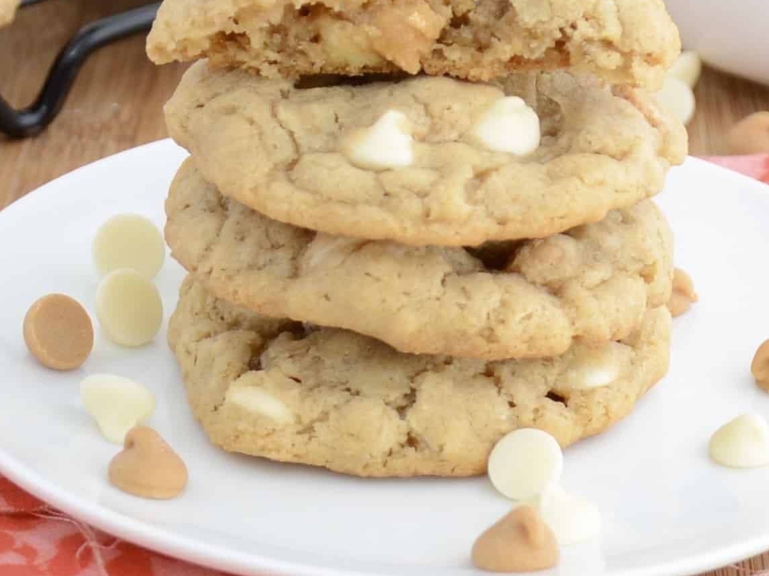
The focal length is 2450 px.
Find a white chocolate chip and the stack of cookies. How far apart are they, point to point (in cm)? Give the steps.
White chocolate chip: pixel (567, 515), depth ≈ 34.6 cm
Stack of cookies: pixel (416, 188), depth ≈ 35.2 cm
Gap in the image plane ≈ 5.1 cm
Depth gap = 35.2 - 34.6 = 0.6 cm
Total distance = sqrt(gap in the image plane^2 + depth gap^2) = sqrt(5.1^2 + 0.6^2) = 5.1 cm
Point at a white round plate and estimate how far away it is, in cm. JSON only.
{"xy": [447, 517], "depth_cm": 35.4}
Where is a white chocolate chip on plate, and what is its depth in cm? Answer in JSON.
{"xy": [745, 443], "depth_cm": 36.2}
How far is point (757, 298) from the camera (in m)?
0.406
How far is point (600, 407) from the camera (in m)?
0.370
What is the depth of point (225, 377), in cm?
37.1
